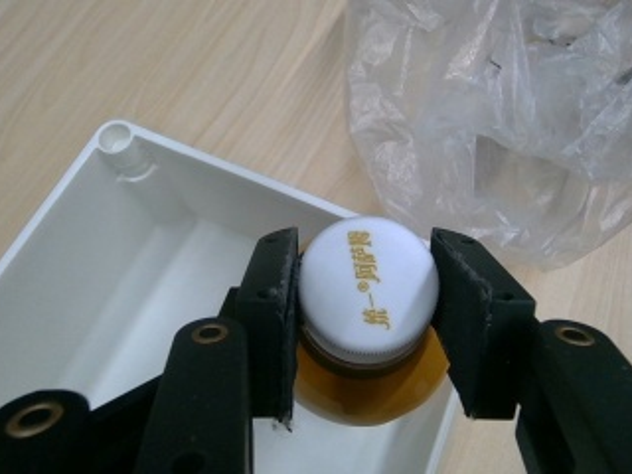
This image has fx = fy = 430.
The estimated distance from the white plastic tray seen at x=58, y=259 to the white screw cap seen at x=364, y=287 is 184 millimeters.
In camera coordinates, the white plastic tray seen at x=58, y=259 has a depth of 214 millimeters.
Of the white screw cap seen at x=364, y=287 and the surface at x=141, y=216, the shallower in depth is the white screw cap seen at x=364, y=287.
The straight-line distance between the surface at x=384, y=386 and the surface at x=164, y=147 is 162 millimeters.
